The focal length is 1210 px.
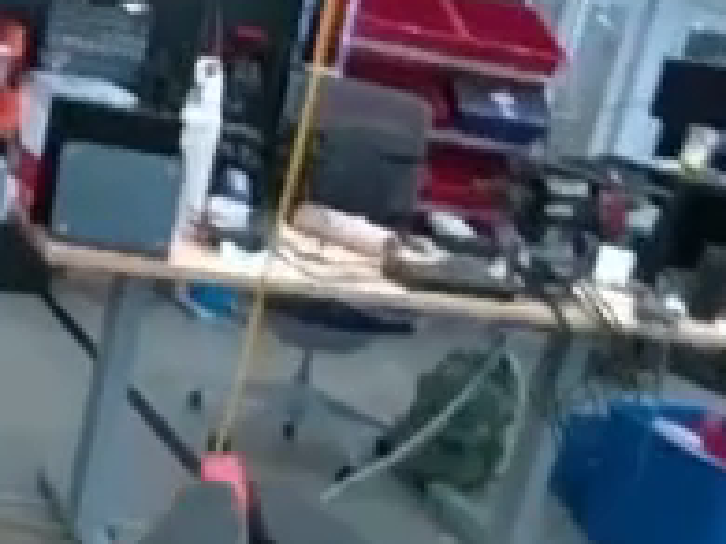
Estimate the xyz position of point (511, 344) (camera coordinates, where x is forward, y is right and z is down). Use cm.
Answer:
(347.1, 39.0, 20.4)

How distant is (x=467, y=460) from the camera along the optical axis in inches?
135.37

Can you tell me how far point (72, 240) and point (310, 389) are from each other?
1.60m

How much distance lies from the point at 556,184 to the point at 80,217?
5.381 feet

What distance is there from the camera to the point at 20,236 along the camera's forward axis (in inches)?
85.29

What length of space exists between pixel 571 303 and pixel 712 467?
0.71m

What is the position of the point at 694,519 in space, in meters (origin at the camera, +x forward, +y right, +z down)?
(3.160, 0.791, 0.613)

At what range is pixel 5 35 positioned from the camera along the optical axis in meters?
2.12

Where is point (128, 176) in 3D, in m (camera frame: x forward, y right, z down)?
(2.189, -0.431, -0.174)

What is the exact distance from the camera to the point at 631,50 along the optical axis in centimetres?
556.8

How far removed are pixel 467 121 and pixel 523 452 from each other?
2.33 metres

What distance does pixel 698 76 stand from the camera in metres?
5.40

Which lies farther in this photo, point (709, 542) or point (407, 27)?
point (407, 27)

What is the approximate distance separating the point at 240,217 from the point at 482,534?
1106 mm

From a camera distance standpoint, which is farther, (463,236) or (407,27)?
(407,27)

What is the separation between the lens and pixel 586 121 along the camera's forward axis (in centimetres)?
559.7

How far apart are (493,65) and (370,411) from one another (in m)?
2.07

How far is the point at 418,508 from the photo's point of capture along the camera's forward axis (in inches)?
130.82

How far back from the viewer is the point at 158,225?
222.8 centimetres

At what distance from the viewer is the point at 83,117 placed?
84.39 inches
